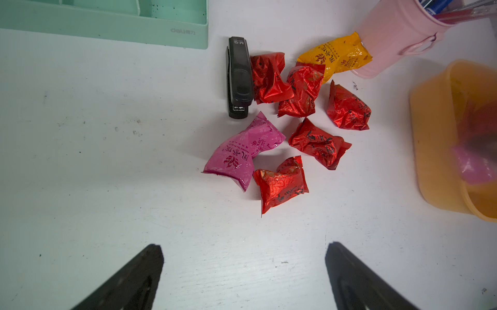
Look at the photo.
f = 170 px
(1) i need the depth for the pink pen cup located at 398,35
Solution: The camera is 24.5 cm from the pink pen cup located at 398,35.
(2) How far must the end effector move forward until its tips are level with the black stapler located at 239,77?
Solution: Around 17.9 cm to go.
(3) lateral delta fingertips to the pink pen cup located at 398,35
Solution: Something like 21.4 cm right.
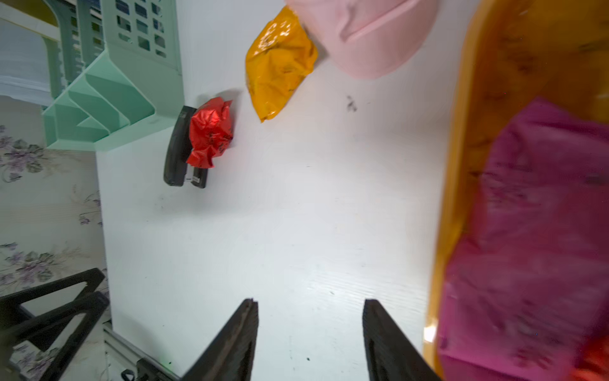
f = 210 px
(4) i need the depth for the pink packet located at 544,231
Solution: The camera is 9.8 cm from the pink packet located at 544,231.
(5) lateral delta fingertips to the pink packet located at 544,231
Solution: Something like 10.9 cm right.
